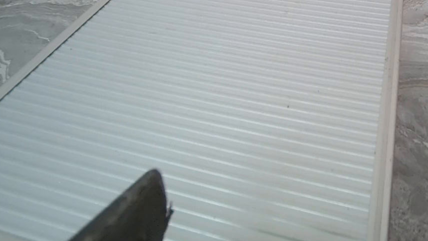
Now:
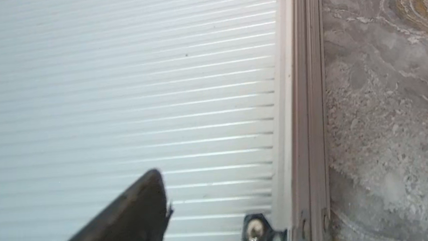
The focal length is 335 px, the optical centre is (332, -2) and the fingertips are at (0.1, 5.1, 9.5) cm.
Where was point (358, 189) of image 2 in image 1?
out of view
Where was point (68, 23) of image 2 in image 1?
[179, 41]
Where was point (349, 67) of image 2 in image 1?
[410, 189]
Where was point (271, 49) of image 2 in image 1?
[374, 129]
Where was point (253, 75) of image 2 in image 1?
[353, 147]
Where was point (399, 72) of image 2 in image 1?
out of view
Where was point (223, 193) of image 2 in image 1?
out of view
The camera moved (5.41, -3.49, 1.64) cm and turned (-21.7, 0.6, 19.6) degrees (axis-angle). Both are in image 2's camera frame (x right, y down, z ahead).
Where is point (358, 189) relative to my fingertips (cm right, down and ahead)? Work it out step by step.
Match in image 1: out of view, so can't triangulate
Depth by eye ≈ 17.5 cm
Right of the camera ≈ 1.4 cm
Down from the camera ≈ 9.3 cm
From the fingertips = (right, down, depth) − fingertips = (1.4, 9.3, 17.5) − (0.1, 5.1, 9.5) = (1.3, 4.2, 8.0) cm
Would the fingertips close on that exact spot? no
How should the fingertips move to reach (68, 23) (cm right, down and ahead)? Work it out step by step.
Match in image 1: (179, 41)
Lens distortion: small
With the camera's turn undone = (179, 41) rotated by (21.7, -0.6, -19.6) degrees = (177, -35)
Parallax in x = 177 − 68 = 109 px
Pixels from centre = 177 − 332 = -155 px
Depth = (focal length × move right − pixels from centre × move ahead) / parallax = (335 × 5.41 − (-155) × 1.64) / 109 = (1812.35 − (-254.2)) / 109 = 2066.55 / 109 = 19.0 cm
Right of the camera = (x − centre x) × depth / focal length = (68 − 332) × 19.0 / 335 = -15.0 cm
Down from the camera = (y − centre y) × depth / focal length = (23 − (-2)) × 19.0 / 335 = 1.4 cm
From the fingertips = (right, down, depth) − fingertips = (-15.0, 1.4, 19.0) − (0.1, 5.1, 9.5) = (-15.1, -3.7, 9.5) cm
Would the fingertips close on that exact spot? no
